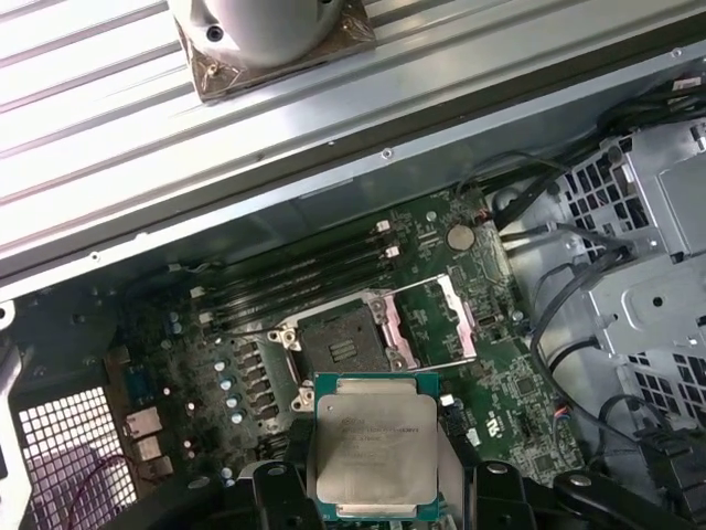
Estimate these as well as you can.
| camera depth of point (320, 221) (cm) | 31 |
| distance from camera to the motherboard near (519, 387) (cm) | 33 |
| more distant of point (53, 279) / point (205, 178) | point (205, 178) |
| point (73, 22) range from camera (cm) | 39 |
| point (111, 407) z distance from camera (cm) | 30 |
